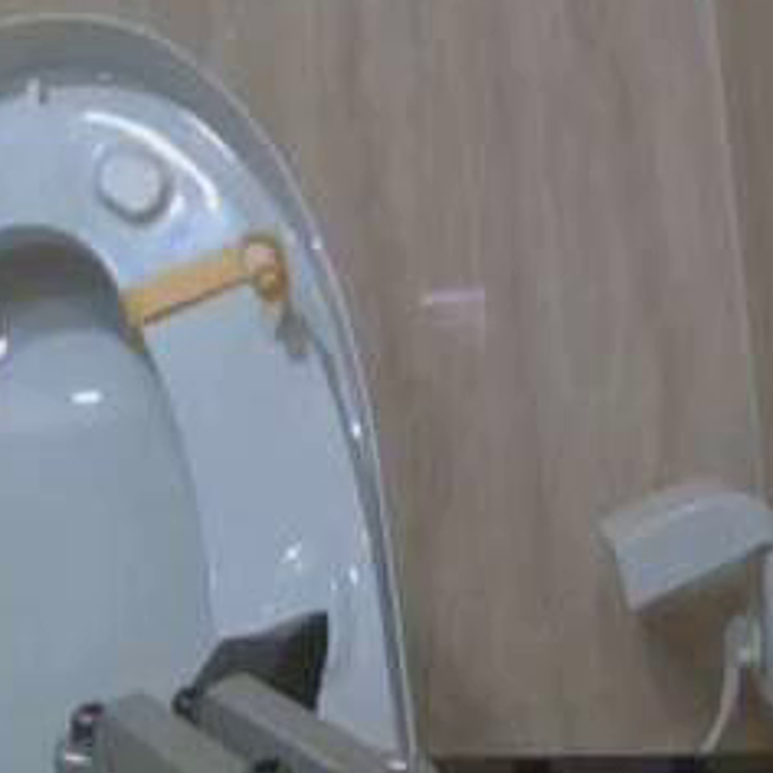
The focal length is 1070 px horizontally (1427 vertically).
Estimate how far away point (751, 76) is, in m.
0.88
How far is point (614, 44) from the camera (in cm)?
88.4
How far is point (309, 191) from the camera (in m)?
0.85
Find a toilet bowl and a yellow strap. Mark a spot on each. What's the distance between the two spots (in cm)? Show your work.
Toilet bowl: pixel (1, 430), depth ≈ 57.4 cm
Yellow strap: pixel (257, 266), depth ≈ 55.1 cm
Offset across the image ≈ 16.0 cm
Depth offset = 57.4 - 55.1 = 2.3 cm
Straight-line distance = √(offset across the image² + depth offset²) = √(16.0² + 2.3²) = 16.2 cm
